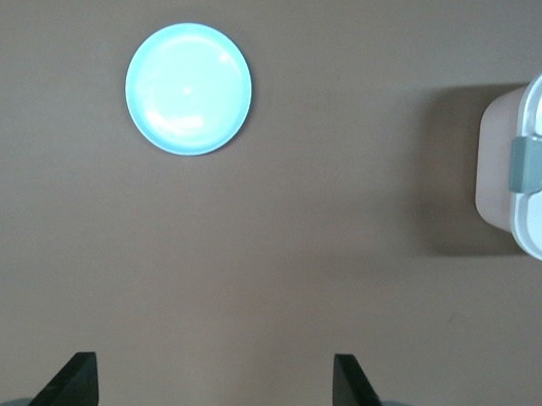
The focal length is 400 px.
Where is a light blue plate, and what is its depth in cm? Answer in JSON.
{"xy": [187, 89], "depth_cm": 59.4}
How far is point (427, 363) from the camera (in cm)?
66.1
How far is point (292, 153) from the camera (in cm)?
61.0
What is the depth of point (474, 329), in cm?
64.7
